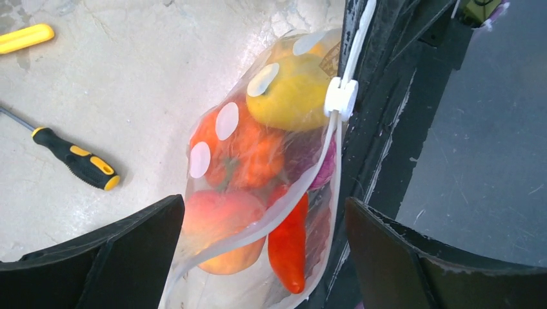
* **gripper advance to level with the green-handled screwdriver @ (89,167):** 4.3 inches
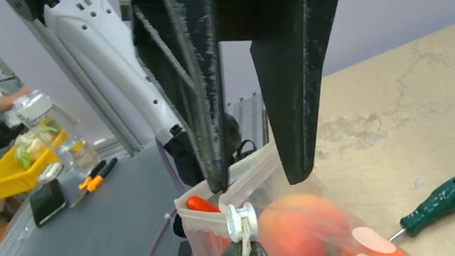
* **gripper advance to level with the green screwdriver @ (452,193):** 6.2 inches
